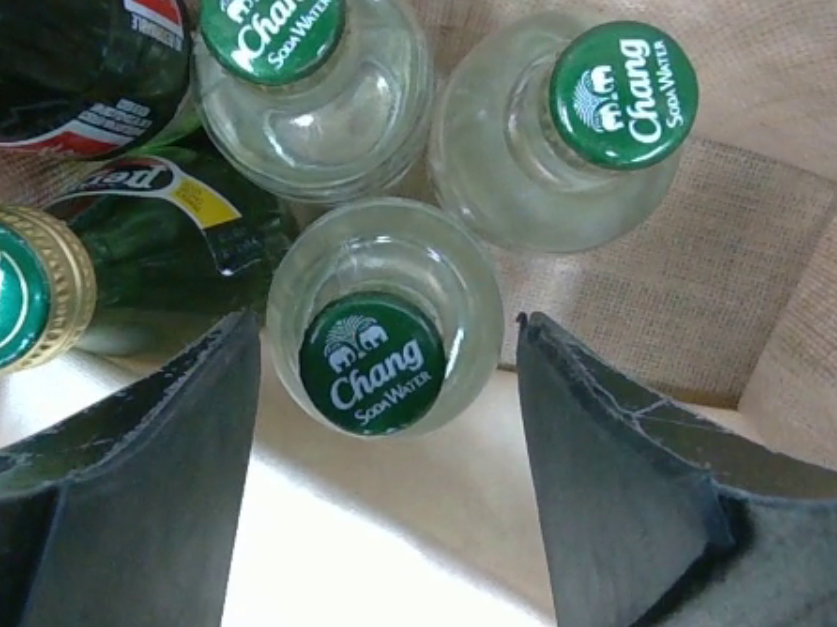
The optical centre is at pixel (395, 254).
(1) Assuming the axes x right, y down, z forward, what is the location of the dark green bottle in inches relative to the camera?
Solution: (-2.1, -0.1, 6.5)
